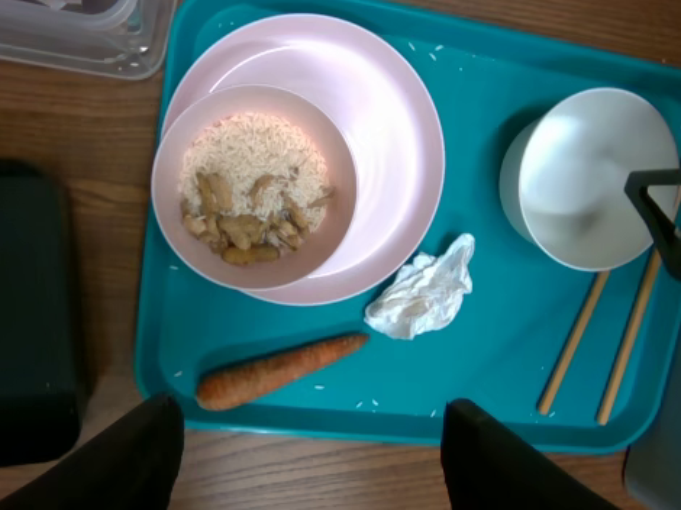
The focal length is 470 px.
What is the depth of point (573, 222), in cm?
34.8
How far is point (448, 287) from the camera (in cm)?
33.1
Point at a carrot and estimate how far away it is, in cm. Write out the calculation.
Position in the image: (236, 384)
Edge pixels: (198, 396), (352, 352)
Size in pixels = √((352 − 198)² + (396 − 352)²) = 160 px
Physical size ≈ 11.1 cm
Depth = focal length × physical size / size in pixels = 470 × 11.1 / 160 = 32.6 cm
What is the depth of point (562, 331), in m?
0.375
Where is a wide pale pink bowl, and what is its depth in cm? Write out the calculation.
Position in the image: (249, 97)
Edge pixels: (152, 187), (357, 187)
Size in pixels = 357 − 152 = 205 px
Physical size ≈ 12.1 cm
Depth = focal length × physical size / size in pixels = 470 × 12.1 / 205 = 27.7 cm
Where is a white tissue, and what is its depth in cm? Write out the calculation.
Position in the image: (418, 306)
Edge pixels: (389, 337), (473, 239)
Size in pixels = √((473 − 389)² + (337 − 239)²) = 129 px
Physical size ≈ 9.1 cm
Depth = focal length × physical size / size in pixels = 470 × 9.1 / 129 = 33.2 cm
